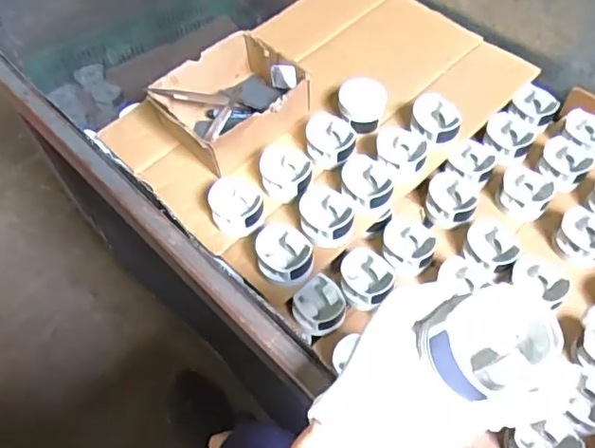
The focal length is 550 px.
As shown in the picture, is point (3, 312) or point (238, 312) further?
point (3, 312)

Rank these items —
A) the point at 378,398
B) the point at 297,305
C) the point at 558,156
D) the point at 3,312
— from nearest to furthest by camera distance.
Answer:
1. the point at 378,398
2. the point at 297,305
3. the point at 558,156
4. the point at 3,312

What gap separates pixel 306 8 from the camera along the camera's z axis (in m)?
1.057

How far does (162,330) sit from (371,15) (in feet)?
2.464

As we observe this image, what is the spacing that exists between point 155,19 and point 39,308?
641 mm

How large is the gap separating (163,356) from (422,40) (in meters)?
0.788

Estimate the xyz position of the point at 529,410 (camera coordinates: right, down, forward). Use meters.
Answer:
(0.278, 0.224, 0.657)

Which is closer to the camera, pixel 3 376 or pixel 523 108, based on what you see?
pixel 523 108

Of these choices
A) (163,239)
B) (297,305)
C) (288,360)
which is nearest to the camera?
(288,360)

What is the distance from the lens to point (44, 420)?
1.042 m

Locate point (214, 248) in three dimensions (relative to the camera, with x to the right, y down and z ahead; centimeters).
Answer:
(-11.9, 3.5, 78.8)

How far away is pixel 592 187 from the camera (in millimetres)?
853

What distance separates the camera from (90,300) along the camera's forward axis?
1164 millimetres

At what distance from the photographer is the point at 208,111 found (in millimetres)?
914

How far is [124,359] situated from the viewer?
110.5cm

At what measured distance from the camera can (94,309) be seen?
115.5 centimetres

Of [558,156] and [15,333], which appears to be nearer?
[558,156]

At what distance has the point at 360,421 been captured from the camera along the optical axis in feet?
1.120

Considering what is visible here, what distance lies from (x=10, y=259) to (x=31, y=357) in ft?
0.814

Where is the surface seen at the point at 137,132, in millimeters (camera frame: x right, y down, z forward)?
(-269, -154, 922)

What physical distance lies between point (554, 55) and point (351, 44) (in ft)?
1.147

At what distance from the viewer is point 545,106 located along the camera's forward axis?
36.71 inches

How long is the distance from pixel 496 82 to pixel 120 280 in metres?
0.849
